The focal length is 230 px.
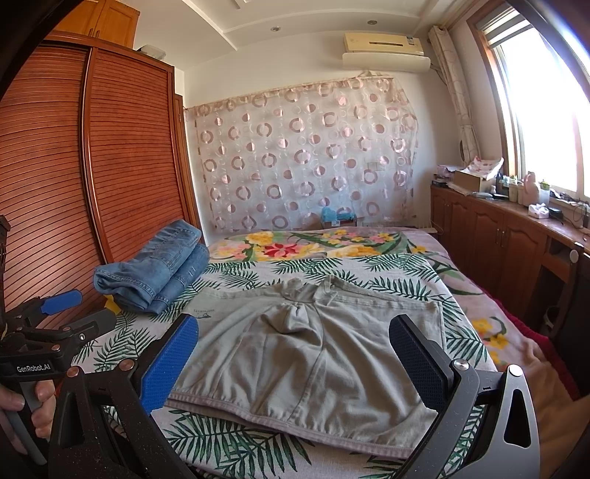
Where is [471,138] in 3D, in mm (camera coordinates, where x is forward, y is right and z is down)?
(1307, 1497, -969)

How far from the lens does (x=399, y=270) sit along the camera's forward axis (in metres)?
0.343

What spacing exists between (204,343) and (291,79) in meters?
2.290

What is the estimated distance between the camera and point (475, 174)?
121.1 cm

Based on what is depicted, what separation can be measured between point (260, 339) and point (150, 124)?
1.341 m

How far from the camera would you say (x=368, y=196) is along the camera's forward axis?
6.479ft

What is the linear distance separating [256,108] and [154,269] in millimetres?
2072

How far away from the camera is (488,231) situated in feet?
3.423

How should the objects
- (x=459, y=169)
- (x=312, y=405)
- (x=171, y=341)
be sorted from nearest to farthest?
(x=171, y=341), (x=312, y=405), (x=459, y=169)

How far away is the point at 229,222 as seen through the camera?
230.5cm

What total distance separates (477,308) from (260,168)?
2.010 metres

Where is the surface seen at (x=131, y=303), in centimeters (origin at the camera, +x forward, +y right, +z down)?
(29.1, -25.7, 8.0)

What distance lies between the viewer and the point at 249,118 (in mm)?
1893

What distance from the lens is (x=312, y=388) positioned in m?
0.168

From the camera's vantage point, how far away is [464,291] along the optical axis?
64.6 centimetres

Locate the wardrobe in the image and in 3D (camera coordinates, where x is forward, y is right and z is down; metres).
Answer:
(110, 155), at (0.726, -0.838, -0.450)

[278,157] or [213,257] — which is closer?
[213,257]

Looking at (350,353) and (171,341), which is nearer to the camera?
(171,341)
